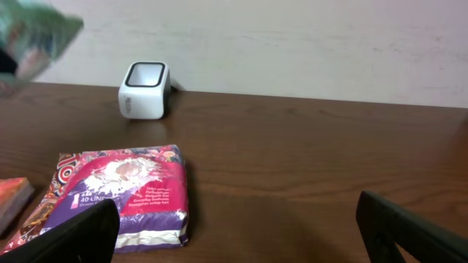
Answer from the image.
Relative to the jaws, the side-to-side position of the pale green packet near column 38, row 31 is 185 mm left.
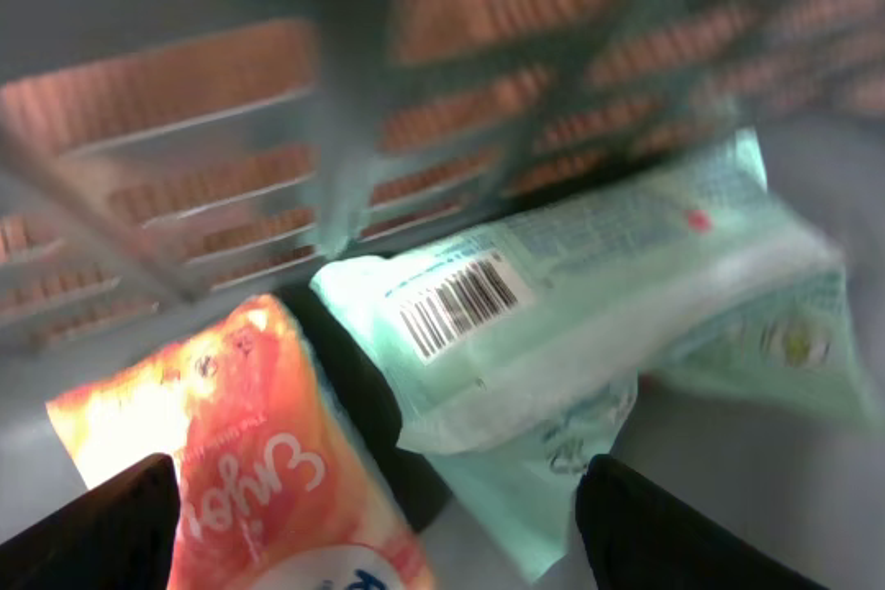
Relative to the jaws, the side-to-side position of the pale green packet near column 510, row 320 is 29 mm right.
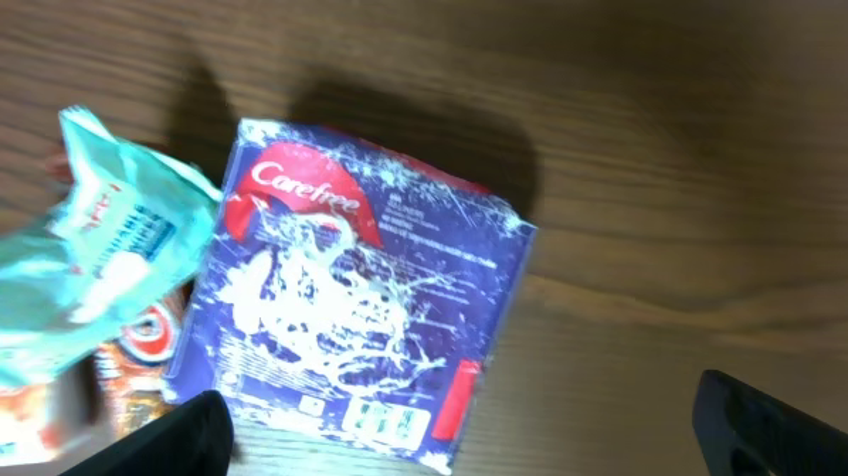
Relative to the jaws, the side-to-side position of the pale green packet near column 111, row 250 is 131 mm left.
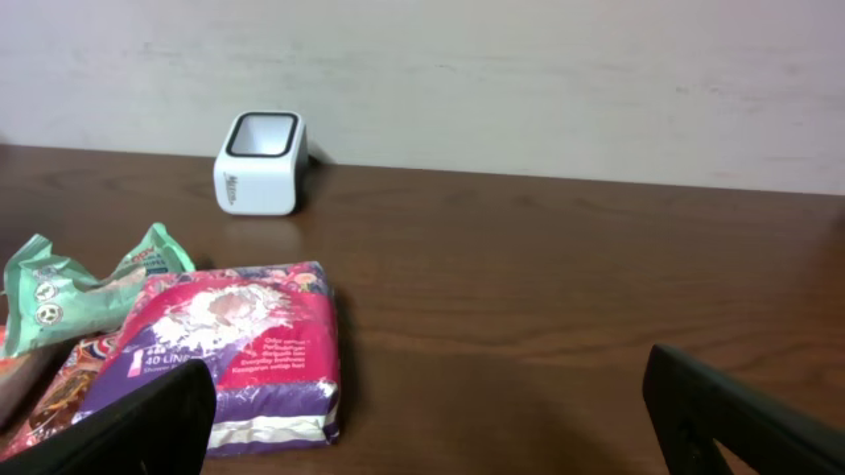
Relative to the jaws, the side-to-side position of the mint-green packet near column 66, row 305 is 232 mm left.
